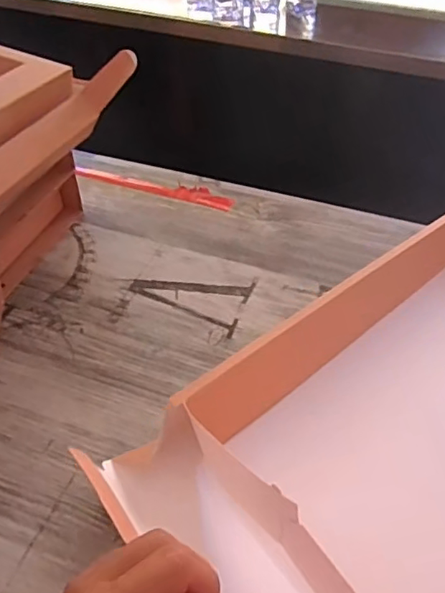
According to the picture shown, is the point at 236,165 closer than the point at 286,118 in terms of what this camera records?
No

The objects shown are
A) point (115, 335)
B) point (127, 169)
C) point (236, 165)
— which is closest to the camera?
point (115, 335)

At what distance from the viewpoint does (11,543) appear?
447 millimetres

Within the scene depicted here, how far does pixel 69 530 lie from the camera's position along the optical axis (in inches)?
17.89

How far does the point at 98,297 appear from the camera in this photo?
0.63 m

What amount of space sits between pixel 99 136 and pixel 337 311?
102.5cm

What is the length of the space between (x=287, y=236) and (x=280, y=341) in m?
0.22

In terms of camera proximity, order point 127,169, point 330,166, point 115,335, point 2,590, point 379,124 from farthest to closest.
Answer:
point 330,166
point 379,124
point 127,169
point 115,335
point 2,590

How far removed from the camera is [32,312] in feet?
2.02

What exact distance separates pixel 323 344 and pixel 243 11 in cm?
75.7

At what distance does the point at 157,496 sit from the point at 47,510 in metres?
0.09

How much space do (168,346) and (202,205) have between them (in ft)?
0.79

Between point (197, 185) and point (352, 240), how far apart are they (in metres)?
0.24

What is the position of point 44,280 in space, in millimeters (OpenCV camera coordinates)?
(-209, -20, 654)

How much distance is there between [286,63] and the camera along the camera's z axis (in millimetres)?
1156

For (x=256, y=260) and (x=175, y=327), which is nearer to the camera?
(x=175, y=327)

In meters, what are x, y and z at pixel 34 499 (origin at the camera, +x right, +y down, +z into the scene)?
(-0.155, 0.167, 0.473)

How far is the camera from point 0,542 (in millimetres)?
447

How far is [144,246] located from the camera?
0.69 metres

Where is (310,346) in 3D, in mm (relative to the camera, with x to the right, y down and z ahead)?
(85, 48, 532)

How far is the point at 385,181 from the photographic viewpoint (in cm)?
111.1

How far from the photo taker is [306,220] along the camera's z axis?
0.71 m

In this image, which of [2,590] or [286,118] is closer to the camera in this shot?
[2,590]
